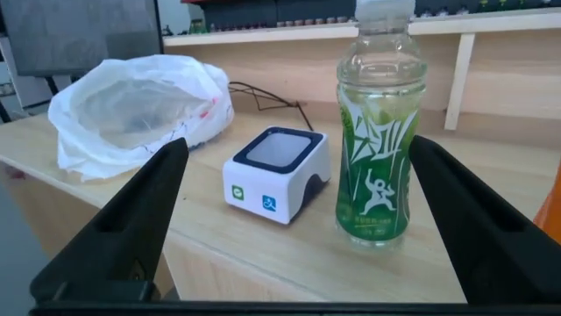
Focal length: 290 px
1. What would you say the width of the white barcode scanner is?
13.4 cm
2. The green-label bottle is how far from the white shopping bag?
61.6 cm
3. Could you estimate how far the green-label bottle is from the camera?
21.5 cm
